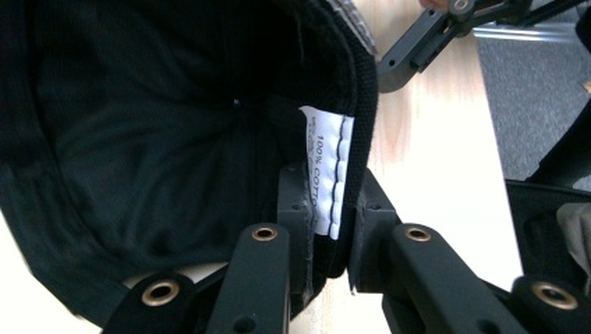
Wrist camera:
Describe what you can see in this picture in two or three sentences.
A black gripper is holding the edge of a black fabric item, which looks like the inside of a cap, with a white tag sewn into it. Beneath it is a light wood surface, and another dark mechanical part shows near the top right. Grey flooring is visible beyond the edge of the surface.
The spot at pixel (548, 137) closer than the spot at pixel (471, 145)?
no
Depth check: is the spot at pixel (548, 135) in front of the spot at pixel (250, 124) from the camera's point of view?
no
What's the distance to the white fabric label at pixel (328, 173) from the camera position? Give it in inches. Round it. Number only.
3
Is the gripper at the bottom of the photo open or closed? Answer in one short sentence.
It is closed on the edge of the black fabric.
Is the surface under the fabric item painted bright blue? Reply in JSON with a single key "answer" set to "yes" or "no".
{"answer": "no"}
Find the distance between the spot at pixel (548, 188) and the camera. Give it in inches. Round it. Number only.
15
